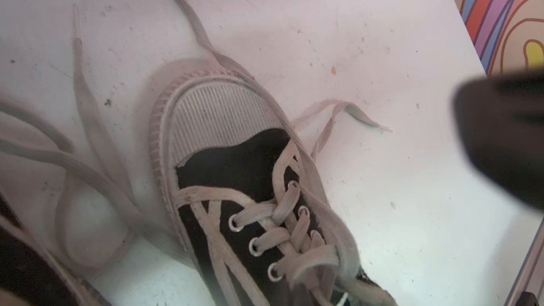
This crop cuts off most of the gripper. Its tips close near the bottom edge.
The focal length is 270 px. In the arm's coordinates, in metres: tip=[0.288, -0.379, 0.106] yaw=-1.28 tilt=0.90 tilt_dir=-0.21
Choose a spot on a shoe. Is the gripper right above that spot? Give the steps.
Shoe: pixel (261, 229)
Where the gripper would land: (241, 280)
Gap right in the picture: about 0.012 m
Gap up in the picture: about 0.023 m
Picture right, in the arm's axes = (cos(yaw), sin(yaw)) = (cos(-1.28), sin(-1.28)) = (0.287, -0.958)
Picture up, in the arm's axes = (-sin(yaw), cos(yaw)) = (0.958, 0.287)
Move = gap right * picture right + gap up * picture up = 0.012 * (0.287, -0.958) + 0.023 * (0.958, 0.287) = (0.025, -0.005) m
Goal = tip + move = (0.288, -0.379) + (0.025, -0.005) = (0.313, -0.384) m
Length of the move = sqrt(0.025^2 + (-0.005)^2) = 0.025 m
Lined up (within 0.02 m)? 0.025 >= 0.02, so no
